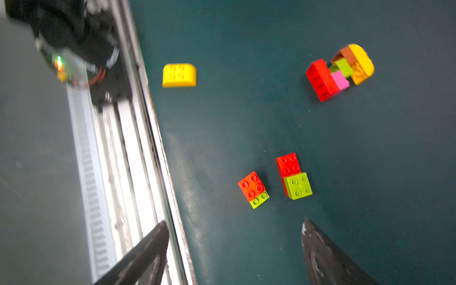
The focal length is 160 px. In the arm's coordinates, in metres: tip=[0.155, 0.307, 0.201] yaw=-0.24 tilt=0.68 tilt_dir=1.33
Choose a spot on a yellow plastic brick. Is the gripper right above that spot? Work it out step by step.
Yellow plastic brick: pixel (179, 73)
Spot straight below the gripper: (231, 196)
Gap right in the picture ≈ -0.100 m
Gap up in the picture ≈ 0.210 m
Picture right, in the arm's axes = (cos(yaw), sin(yaw)) = (cos(-0.24), sin(-0.24)) = (0.971, -0.238)
Picture up, in the arm's axes = (-sin(yaw), cos(yaw)) = (0.238, 0.971)
Move = gap right × picture right + gap up × picture up = -0.100 × (0.971, -0.238) + 0.210 × (0.238, 0.971) = (-0.047, 0.228) m
Goal = tip + move = (0.155, 0.307) + (-0.047, 0.228) = (0.108, 0.535) m
Length of the move = √((-0.047)² + 0.228²) = 0.233 m
Lined up (within 0.02 m)? 0.233 ≥ 0.02, so no
